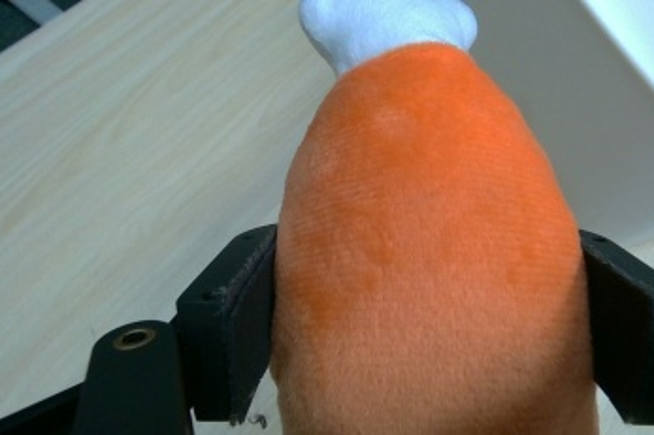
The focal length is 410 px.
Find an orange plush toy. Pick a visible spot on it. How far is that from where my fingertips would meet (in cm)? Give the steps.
Where the fingertips would meet: pixel (415, 253), depth ≈ 11.4 cm
Orange plush toy: pixel (425, 245), depth ≈ 6.9 cm
Forward = object depth - fingertip depth = 6.9 - 11.4 = -4.5 cm
Right of the fingertips ≈ -0.2 cm
Down from the fingertips ≈ -0.4 cm
Straight-line distance = √(forward² + right² + down²) = √((-4.5)² + (-0.2)² + (-0.4)²) = 4.5 cm
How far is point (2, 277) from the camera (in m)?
0.238
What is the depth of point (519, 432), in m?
0.065
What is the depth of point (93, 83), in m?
0.287
